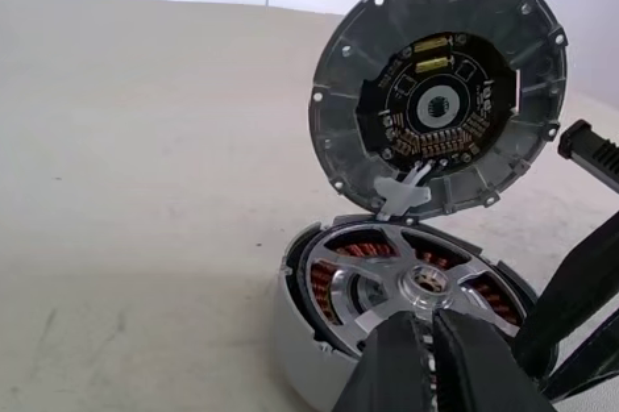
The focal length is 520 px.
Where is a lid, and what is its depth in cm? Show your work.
Position in the image: (436, 103)
Opposite edges: (310, 116), (565, 68)
Apparent span = √((565 − 310)² + (116 − 68)²) = 259 px
True span ≈ 7.9 cm
Depth = focal length × true span ÷ apparent span = 520 × 7.9 ÷ 259 = 15.9 cm
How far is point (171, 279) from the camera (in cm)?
20.4
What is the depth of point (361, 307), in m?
0.16
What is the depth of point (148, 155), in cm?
28.0
